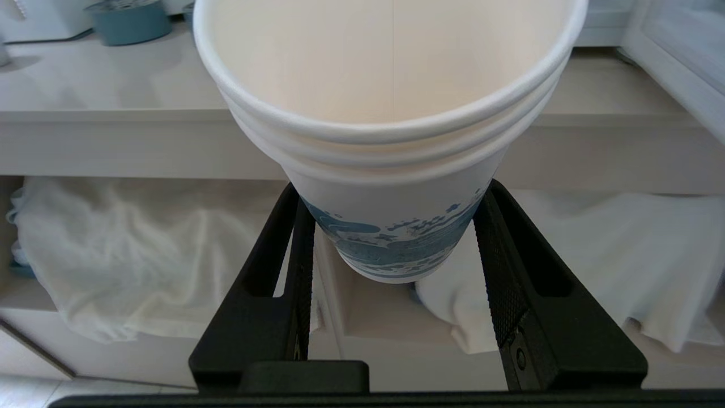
What's farther from the viewpoint: the spot at pixel (690, 253) or the spot at pixel (137, 338)? spot at pixel (137, 338)
Can you tell how much farther the camera is from the spot at pixel (179, 30) than from the spot at pixel (689, 154) (m)? 0.277
i need the depth for the spot at pixel (643, 18)
Report lengths in m. 0.354
Hey, which is nearer the camera, the spot at pixel (71, 68) or the spot at pixel (64, 208)? spot at pixel (71, 68)
How far would I have to move to get from the spot at pixel (643, 18) to the spot at pixel (137, 338) in a straight line (m)? 1.047
Distance between the spot at pixel (64, 208) and the spot at pixel (179, 30) please
Report lengths in m. 0.479
